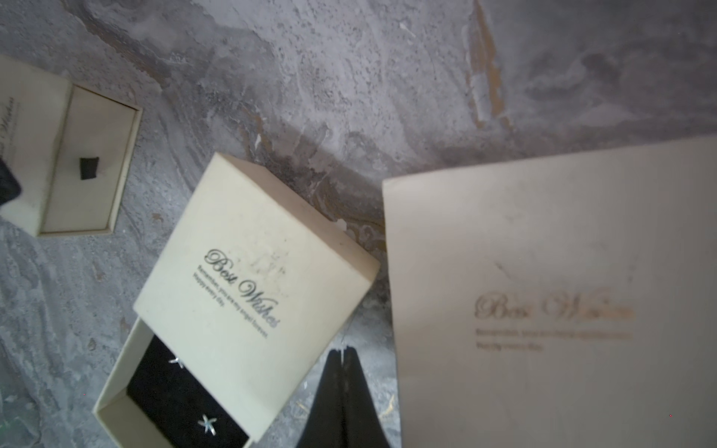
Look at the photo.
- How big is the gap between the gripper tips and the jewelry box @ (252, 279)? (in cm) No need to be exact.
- 5 centimetres.
